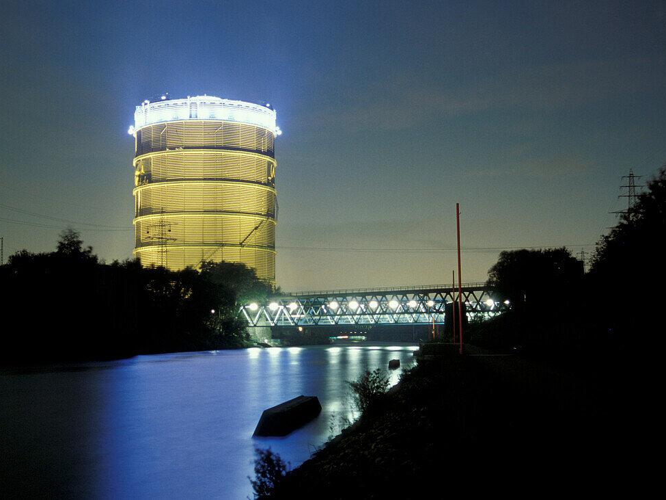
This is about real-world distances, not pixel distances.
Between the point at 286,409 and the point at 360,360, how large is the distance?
38377 millimetres

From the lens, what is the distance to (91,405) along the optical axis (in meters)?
21.3

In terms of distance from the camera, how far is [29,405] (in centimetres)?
2095

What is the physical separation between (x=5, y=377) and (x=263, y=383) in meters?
13.4

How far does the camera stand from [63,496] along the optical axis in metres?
9.40

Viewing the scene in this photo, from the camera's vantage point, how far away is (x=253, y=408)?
2178 centimetres

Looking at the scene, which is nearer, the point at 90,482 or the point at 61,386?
the point at 90,482

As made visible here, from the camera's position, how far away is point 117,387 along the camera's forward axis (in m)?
28.4

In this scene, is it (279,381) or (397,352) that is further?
(397,352)

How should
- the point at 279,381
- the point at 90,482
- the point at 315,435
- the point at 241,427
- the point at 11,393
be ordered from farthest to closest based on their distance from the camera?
the point at 279,381
the point at 11,393
the point at 241,427
the point at 315,435
the point at 90,482

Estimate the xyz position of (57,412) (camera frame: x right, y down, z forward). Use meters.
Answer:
(-7.74, 4.57, 19.22)

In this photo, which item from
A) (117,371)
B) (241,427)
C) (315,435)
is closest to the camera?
(315,435)

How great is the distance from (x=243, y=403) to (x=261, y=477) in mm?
16577

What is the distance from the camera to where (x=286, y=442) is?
13.5 m

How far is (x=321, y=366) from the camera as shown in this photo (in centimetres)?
4684

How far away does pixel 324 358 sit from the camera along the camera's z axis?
2383 inches

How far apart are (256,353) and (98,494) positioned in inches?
2659

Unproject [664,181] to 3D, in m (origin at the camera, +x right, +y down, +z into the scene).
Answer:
(15.83, -3.26, 32.90)

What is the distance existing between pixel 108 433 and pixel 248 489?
21.6 feet

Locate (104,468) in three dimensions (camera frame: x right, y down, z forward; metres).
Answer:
(-3.80, 3.64, 11.39)

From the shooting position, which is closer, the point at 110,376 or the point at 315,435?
the point at 315,435

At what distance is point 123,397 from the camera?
24023mm

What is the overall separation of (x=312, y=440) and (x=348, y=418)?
3.09 metres
